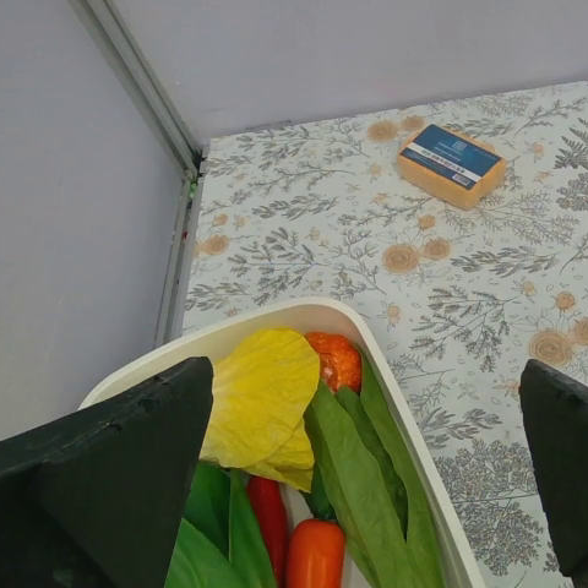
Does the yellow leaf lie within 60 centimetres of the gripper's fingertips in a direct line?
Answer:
yes
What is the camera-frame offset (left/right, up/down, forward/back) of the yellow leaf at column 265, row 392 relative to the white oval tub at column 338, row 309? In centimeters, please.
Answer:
left 5.5 centimetres; down 6.4 centimetres; back 4.7 centimetres
